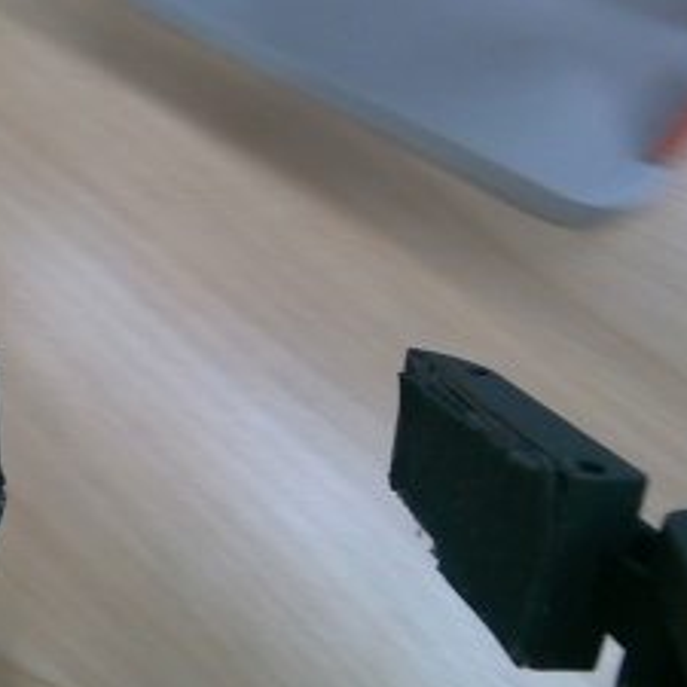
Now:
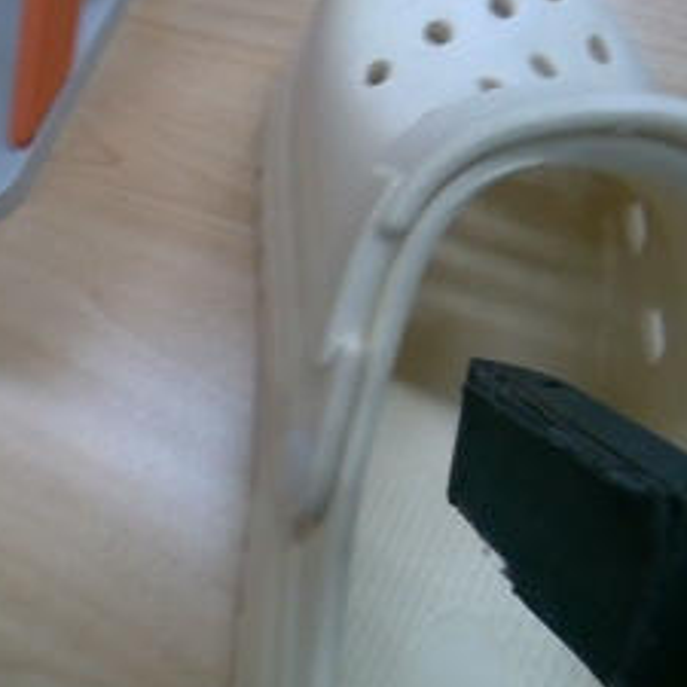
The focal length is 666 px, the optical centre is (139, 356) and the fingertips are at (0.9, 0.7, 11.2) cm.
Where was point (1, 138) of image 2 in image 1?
[628, 154]
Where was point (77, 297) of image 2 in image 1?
out of view
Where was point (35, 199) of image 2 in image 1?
[650, 218]
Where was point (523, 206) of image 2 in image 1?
out of view
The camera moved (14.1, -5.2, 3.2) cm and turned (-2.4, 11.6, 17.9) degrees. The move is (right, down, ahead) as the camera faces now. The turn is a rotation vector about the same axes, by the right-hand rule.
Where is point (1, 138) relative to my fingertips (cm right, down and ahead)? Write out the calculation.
Same point in image 1: (628, 154)
Lens distortion: small
With the camera's turn undone = (628, 154) rotated by (2.4, -11.6, -17.9) degrees = (375, 37)
Shift in x = 375 - 1 = 374 px
Pixels from centre = 375 - 139 = 236 px
Depth = (focal length * move right - pixels from centre * move ahead) / shift = (666 * 14.1 - 236 * 3.2) / 374 = (9390.6 - 755.2) / 374 = 8635.4 / 374 = 23.1 cm
Right of the camera = (x - centre x) * depth / focal length = (1 - 139) * 23.1 / 666 = -4.8 cm
Down from the camera = (y - centre y) * depth / focal length = (138 - 356) * 23.1 / 666 = -7.6 cm
From the fingertips = (right, down, depth) - fingertips = (-4.8, -7.6, 23.1) - (0.9, 0.7, 11.2) = (-5.7, -8.3, 11.9) cm
Between the fingers? no
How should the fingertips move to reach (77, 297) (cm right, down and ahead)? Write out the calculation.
Same point in image 1: out of view, so can't triangulate
Depth ~ 21.4 cm
Right of the camera = (x - centre x) * depth / focal length = (77 - 139) * 21.4 / 666 = -2.0 cm
Down from the camera = (y - centre y) * depth / focal length = (297 - 356) * 21.4 / 666 = -1.9 cm
From the fingertips = (right, down, depth) - fingertips = (-2.0, -1.9, 21.4) - (0.9, 0.7, 11.2) = (-2.9, -2.6, 10.2) cm
Between the fingers? no
